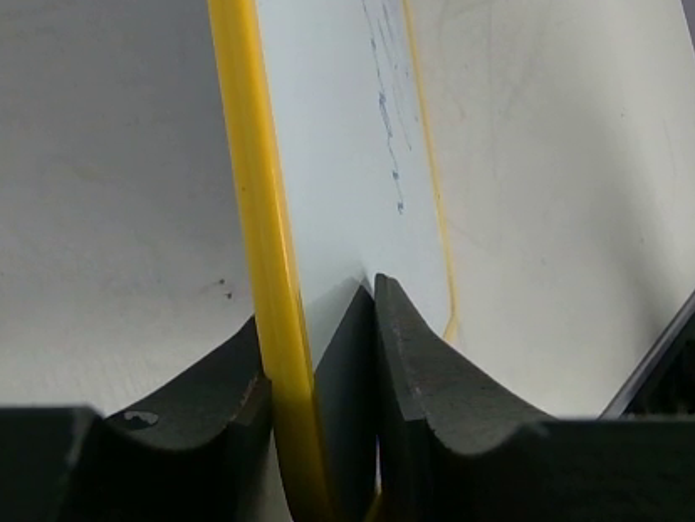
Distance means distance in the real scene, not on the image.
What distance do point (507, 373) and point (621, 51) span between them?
31.6 cm

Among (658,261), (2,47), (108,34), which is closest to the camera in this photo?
(2,47)

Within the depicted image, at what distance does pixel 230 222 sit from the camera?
27.5 cm

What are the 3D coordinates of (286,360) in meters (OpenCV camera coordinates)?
(-0.009, 0.014, 0.093)

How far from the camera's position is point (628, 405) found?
497mm

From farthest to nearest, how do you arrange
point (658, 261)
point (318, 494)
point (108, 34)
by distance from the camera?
point (658, 261) → point (108, 34) → point (318, 494)

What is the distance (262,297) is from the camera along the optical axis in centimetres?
9.4

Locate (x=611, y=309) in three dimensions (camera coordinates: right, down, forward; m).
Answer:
(0.199, 0.036, 0.498)

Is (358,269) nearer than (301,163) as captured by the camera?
No

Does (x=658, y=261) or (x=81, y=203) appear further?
(x=658, y=261)

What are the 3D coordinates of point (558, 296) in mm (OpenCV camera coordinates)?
(142, 23, 446)

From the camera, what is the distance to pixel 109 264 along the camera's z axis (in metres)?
0.240

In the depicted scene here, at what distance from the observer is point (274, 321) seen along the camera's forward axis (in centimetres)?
9.4

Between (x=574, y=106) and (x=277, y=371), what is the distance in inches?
17.64

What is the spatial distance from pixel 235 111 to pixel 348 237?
0.042m

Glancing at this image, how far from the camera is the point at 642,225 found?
55.2 cm

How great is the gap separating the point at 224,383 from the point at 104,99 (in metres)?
0.186

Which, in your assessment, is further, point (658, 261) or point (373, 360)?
point (658, 261)

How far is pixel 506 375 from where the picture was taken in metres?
0.399

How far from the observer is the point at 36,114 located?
8.83 inches

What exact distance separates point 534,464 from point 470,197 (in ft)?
1.189

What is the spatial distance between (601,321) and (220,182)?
1.081ft

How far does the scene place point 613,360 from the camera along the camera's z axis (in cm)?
49.3
